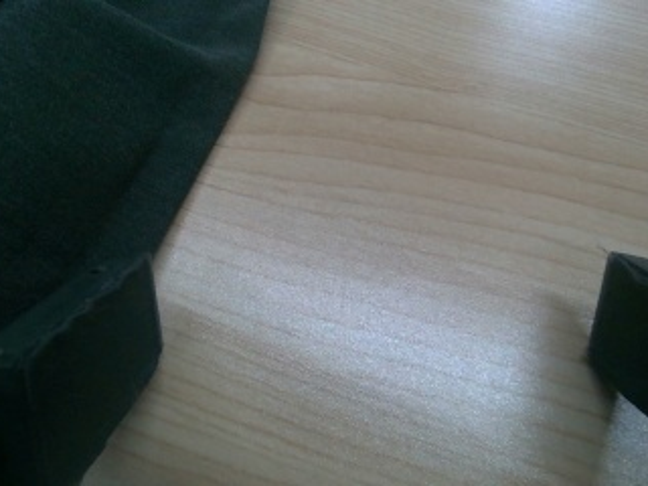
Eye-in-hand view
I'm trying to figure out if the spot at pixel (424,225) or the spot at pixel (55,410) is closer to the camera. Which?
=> spot at pixel (55,410)
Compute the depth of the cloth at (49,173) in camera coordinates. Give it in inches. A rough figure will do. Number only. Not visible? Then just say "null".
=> 4
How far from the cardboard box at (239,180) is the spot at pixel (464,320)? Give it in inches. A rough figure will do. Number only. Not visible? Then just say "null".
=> null
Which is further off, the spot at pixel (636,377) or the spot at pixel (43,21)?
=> spot at pixel (43,21)
